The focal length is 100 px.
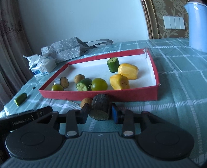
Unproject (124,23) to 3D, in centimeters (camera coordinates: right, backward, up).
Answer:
(17.9, -58.7, 42.3)

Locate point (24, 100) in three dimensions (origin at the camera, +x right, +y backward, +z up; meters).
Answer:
(-0.315, -0.308, -0.073)

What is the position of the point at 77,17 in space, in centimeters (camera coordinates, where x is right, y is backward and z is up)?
(-17.9, -63.8, 52.5)

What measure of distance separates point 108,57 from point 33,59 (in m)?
0.422

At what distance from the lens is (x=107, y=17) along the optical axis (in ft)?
1.933

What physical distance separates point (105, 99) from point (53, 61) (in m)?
0.487

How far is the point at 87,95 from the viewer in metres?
0.180

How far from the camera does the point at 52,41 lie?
0.825 m

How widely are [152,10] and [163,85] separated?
0.553 m

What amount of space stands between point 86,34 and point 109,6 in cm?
29.7

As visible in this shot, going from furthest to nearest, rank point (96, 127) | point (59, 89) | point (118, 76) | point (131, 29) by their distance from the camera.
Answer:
point (131, 29) → point (59, 89) → point (118, 76) → point (96, 127)

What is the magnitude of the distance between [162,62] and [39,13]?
1.126 meters

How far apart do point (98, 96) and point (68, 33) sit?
2.618 ft

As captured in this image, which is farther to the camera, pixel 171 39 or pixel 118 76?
pixel 171 39

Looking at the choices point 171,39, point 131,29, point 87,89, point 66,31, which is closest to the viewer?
point 87,89

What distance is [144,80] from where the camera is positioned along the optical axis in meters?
0.202

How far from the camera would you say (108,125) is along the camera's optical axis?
0.467 ft

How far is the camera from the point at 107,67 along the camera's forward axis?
0.308 meters

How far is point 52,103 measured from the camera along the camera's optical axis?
0.236 metres

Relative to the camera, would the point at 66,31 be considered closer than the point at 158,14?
No

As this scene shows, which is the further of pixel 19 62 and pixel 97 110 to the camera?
pixel 19 62

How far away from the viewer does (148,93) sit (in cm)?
14.1

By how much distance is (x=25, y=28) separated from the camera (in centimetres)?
77.6
